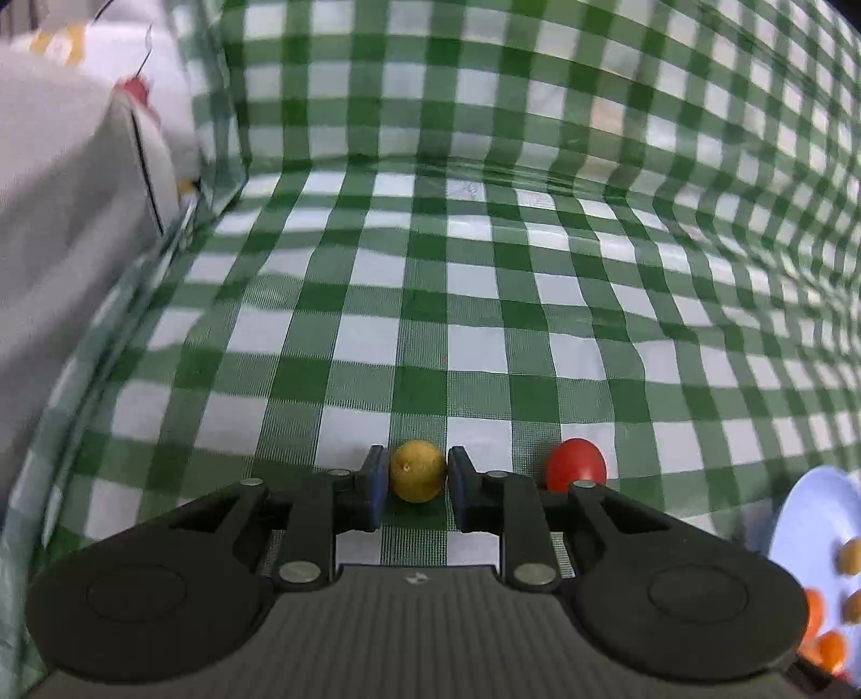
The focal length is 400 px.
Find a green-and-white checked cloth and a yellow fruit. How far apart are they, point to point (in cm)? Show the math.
Green-and-white checked cloth: pixel (506, 229), depth ≈ 29.4 cm
Yellow fruit: pixel (417, 469), depth ≈ 14.3 cm
Offset across the image ≈ 15.7 cm
Depth offset = 29.4 - 14.3 = 15.1 cm
Distance = √(offset across the image² + depth offset²) = √(15.7² + 15.1²) = 21.8 cm
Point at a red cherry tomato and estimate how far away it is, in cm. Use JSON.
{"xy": [575, 459], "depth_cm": 16.7}
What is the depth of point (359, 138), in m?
0.308
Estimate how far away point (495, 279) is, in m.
0.261
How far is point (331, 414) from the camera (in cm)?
19.1
